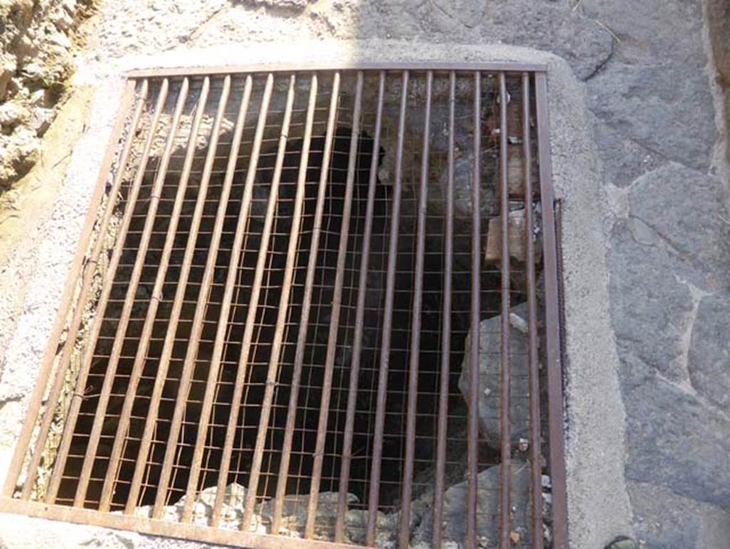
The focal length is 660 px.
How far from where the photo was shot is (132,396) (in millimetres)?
2174

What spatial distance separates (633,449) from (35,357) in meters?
1.95

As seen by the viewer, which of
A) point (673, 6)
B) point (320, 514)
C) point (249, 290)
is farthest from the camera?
point (249, 290)

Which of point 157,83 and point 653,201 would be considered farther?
point 157,83

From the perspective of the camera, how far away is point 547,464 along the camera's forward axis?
1.98 meters

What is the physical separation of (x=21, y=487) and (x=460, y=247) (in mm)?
1856

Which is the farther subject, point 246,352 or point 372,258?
point 372,258

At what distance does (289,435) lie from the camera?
2064mm

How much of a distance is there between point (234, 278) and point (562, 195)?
1.19 meters

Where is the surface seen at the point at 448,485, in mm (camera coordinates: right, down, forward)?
(298, 751, 2357)

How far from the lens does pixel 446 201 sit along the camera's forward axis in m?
2.38

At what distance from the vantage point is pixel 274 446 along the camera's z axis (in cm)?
342

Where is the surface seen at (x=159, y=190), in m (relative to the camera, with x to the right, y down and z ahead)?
(-0.79, -0.32, 2.53)

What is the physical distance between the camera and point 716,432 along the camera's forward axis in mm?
1973

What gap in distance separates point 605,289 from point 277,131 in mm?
1419

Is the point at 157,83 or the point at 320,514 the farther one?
the point at 157,83

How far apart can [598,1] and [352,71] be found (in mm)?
1062

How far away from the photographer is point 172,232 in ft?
8.01

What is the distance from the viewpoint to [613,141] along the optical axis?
2.44 metres

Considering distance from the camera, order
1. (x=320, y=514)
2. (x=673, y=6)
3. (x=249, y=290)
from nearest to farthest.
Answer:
(x=320, y=514) → (x=673, y=6) → (x=249, y=290)

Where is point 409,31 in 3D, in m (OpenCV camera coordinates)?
(0.18, -1.01, 2.74)

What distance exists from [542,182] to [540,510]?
43.5 inches

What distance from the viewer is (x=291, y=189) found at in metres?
3.25
